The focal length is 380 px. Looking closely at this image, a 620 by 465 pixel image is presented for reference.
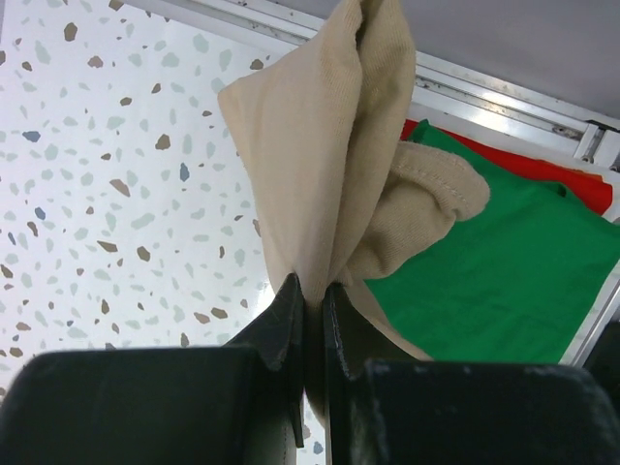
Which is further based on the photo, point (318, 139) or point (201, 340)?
point (201, 340)

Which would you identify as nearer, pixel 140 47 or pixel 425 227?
pixel 425 227

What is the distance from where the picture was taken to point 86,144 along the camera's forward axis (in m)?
0.432

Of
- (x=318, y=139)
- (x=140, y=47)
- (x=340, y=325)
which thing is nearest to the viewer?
(x=340, y=325)

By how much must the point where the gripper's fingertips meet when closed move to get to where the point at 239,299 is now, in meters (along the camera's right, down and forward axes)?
(-0.090, 0.054, 0.297)

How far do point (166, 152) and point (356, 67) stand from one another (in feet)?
1.195

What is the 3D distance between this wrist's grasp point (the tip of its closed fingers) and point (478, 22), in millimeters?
254

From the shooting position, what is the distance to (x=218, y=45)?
1.284ft

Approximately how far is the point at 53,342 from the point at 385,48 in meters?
0.560

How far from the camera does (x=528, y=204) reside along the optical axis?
32.5 centimetres

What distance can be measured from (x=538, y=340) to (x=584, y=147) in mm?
200

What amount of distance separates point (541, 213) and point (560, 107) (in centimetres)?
13.2

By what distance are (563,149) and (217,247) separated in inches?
14.98

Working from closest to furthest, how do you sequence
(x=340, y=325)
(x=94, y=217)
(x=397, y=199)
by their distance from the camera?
(x=340, y=325), (x=397, y=199), (x=94, y=217)

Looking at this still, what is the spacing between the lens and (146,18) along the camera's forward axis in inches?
15.55

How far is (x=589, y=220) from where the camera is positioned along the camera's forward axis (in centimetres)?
32.4

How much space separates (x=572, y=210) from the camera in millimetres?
323

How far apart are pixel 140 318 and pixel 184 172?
0.626 ft

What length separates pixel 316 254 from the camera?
120mm

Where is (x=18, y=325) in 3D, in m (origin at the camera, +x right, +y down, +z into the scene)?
(-0.392, 0.113, 0.494)

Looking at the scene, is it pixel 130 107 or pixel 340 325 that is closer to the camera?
pixel 340 325

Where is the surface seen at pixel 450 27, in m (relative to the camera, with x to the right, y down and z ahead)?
(0.108, -0.171, 0.305)

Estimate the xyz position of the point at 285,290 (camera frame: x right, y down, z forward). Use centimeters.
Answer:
(-1.1, 1.7, 12.4)

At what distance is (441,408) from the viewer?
0.031m

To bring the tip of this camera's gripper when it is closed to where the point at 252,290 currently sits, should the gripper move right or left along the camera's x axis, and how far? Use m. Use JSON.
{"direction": "left", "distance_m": 0.074}

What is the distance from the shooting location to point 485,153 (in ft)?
1.119

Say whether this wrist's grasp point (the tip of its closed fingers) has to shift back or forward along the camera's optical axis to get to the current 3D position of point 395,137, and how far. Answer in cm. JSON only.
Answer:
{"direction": "back", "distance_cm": 2.9}
